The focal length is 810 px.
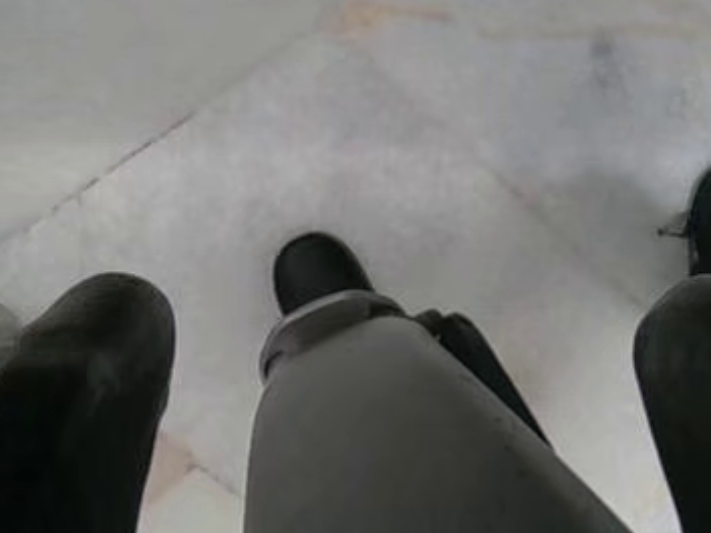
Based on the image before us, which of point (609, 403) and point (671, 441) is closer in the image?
point (671, 441)

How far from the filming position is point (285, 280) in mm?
579

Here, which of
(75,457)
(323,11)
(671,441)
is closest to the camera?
(75,457)

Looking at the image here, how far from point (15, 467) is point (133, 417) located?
0.022 metres

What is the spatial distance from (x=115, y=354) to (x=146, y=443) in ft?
0.046

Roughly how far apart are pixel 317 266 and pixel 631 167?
239 mm

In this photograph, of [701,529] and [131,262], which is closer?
[701,529]

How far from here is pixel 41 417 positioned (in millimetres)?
68

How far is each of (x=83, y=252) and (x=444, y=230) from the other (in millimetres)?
262

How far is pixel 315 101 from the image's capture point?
583 mm

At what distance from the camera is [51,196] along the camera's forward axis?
22.96 inches

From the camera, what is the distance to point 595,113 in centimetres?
59.0

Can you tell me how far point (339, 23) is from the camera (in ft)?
1.893

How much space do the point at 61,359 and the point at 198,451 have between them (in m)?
0.554

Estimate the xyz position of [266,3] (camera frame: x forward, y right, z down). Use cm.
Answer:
(57.4, -6.1, -18.4)

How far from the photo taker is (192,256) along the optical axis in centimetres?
59.2

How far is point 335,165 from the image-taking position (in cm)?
58.8

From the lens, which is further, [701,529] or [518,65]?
[518,65]

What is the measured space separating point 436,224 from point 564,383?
0.508ft

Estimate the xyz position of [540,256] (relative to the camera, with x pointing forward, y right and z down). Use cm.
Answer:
(60.0, 13.7, -0.7)

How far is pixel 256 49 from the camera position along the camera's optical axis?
1.893 ft

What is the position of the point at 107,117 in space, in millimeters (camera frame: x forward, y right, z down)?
(579, -175, -105)

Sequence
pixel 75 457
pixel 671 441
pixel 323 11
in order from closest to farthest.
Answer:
pixel 75 457
pixel 671 441
pixel 323 11
